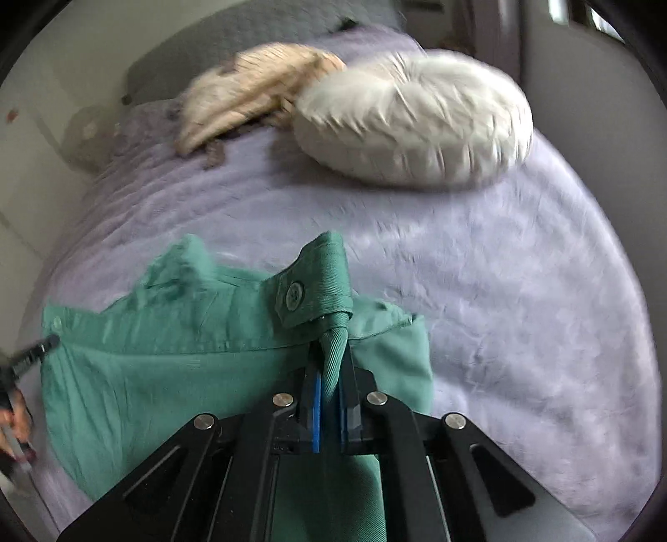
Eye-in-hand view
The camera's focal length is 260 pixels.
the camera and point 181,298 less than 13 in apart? yes
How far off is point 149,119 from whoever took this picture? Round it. 84 cm
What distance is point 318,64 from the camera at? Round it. 37 cm
